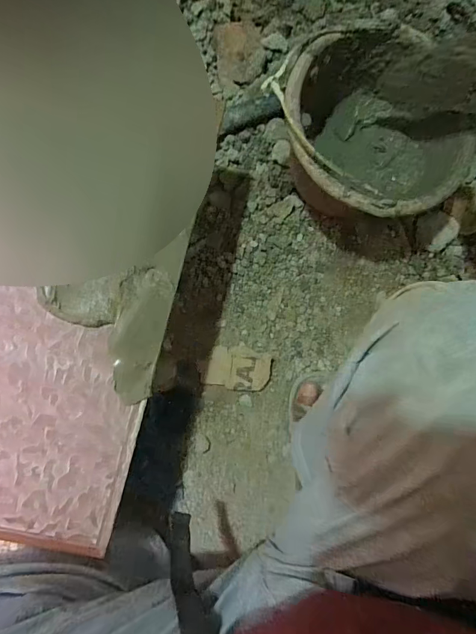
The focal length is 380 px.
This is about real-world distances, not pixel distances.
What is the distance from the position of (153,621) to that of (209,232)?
484 millimetres

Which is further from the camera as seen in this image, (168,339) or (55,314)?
(168,339)

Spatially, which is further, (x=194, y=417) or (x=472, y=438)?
(x=194, y=417)

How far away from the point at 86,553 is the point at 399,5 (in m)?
0.936

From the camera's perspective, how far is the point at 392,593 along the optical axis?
30.0 cm

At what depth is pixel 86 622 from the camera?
10.90 inches

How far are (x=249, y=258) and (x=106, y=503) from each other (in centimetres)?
40.0

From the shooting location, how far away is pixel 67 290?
0.388 meters

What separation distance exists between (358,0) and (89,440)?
808mm

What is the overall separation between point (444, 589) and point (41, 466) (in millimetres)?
362

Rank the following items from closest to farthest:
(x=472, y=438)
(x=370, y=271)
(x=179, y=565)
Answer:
(x=472, y=438) < (x=179, y=565) < (x=370, y=271)

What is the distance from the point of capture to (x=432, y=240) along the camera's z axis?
0.642 metres

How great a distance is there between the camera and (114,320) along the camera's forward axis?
39.1cm

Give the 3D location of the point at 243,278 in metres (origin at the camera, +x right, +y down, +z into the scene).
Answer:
(0.009, -0.063, 0.622)

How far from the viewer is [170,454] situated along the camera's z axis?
578mm

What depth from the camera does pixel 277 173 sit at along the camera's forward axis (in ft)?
2.017

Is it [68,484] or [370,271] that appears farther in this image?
[370,271]

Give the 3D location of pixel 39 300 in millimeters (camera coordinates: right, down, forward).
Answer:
(-200, -17, 384)

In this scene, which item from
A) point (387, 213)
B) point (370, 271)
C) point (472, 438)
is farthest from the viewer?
point (370, 271)

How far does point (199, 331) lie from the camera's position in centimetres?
60.1

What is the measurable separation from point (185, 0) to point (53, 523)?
0.769 metres

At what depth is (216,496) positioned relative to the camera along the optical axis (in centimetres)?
58.6

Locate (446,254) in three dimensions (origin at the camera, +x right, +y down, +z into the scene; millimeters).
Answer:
(377, -114, 687)
